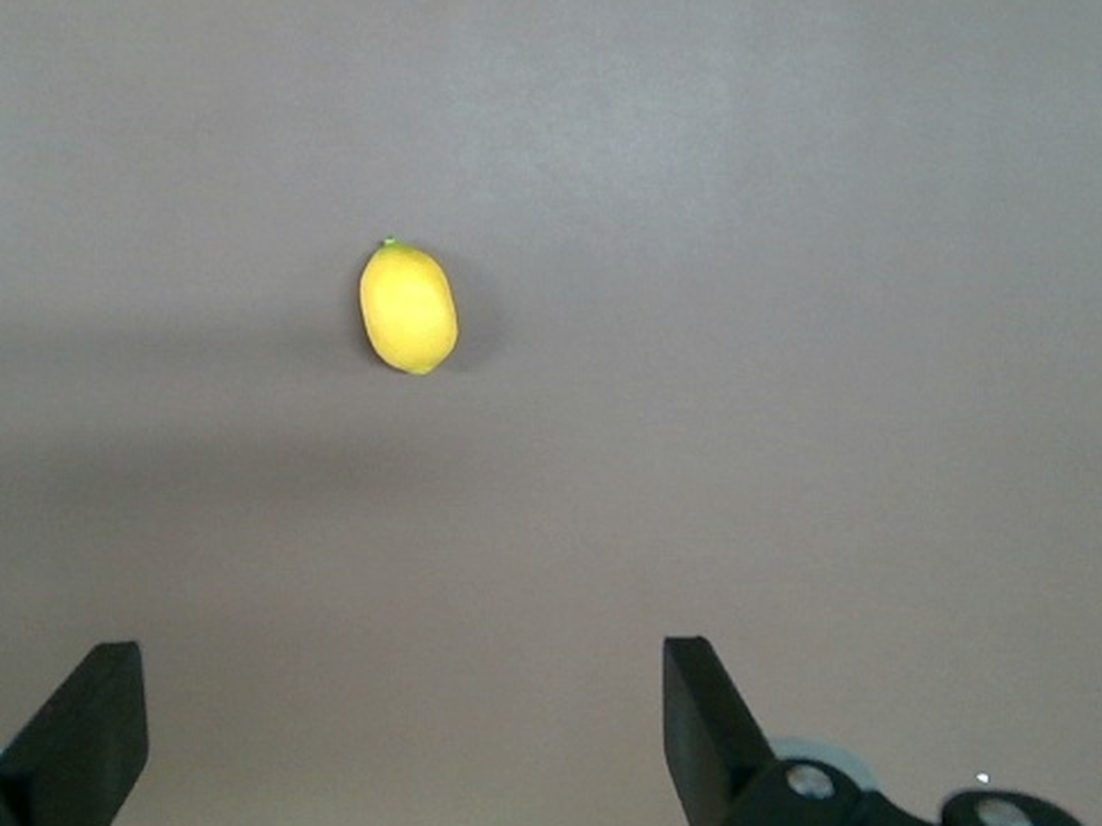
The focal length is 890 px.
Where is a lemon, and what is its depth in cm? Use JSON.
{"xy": [409, 316], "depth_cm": 56.6}
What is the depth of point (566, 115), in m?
0.601
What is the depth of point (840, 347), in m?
0.624
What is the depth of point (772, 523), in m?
0.641
